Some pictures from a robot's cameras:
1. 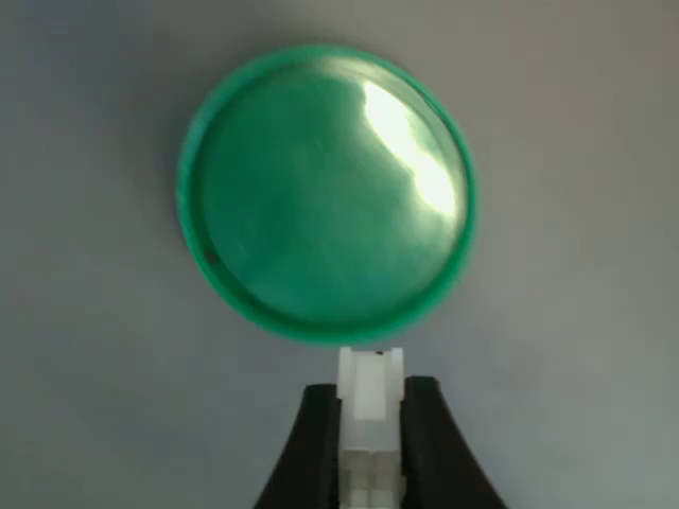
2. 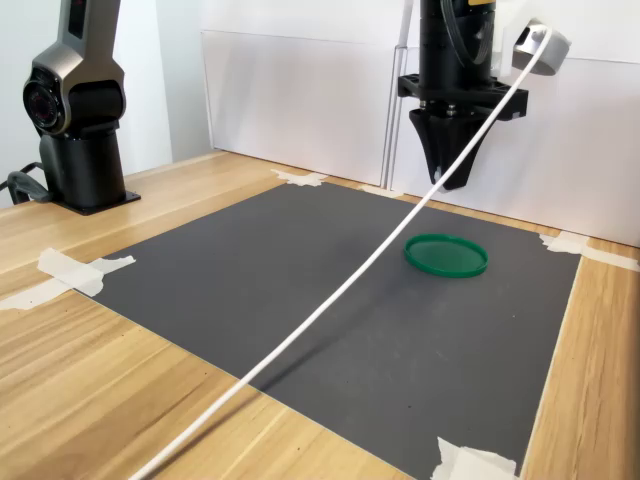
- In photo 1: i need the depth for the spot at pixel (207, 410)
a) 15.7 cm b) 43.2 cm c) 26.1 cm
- a)
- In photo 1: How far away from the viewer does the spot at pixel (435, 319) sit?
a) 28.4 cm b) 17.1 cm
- b)
